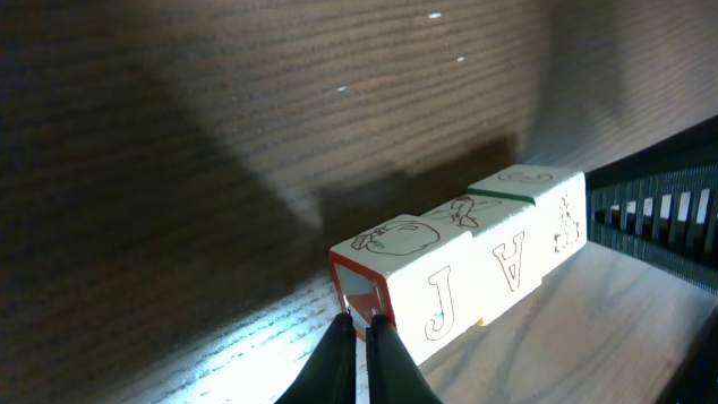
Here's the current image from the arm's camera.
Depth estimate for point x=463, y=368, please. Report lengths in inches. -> 6.0
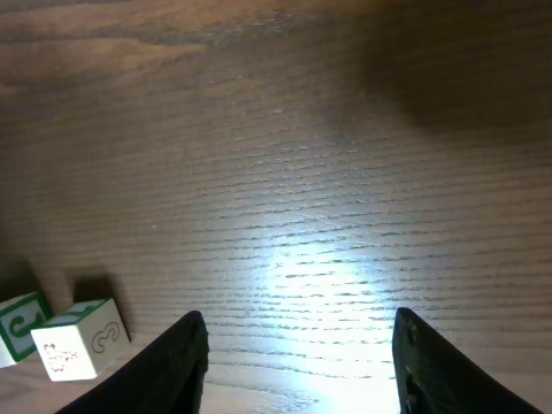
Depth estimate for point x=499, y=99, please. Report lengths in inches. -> 5.5
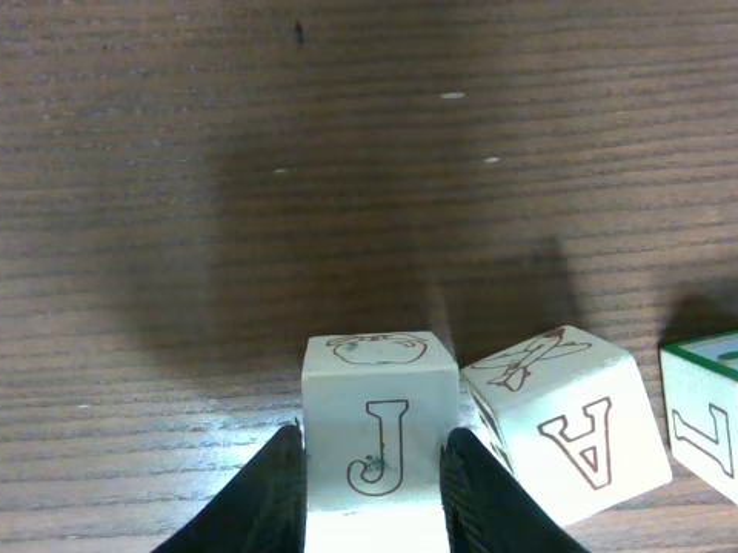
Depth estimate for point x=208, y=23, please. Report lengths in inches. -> 4.4
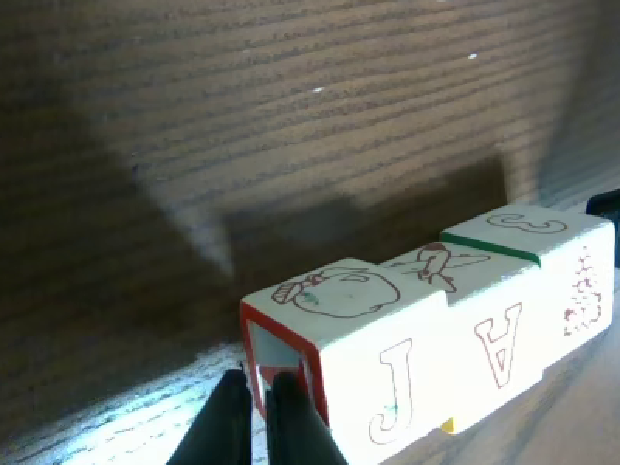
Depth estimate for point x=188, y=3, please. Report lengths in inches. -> 3.5
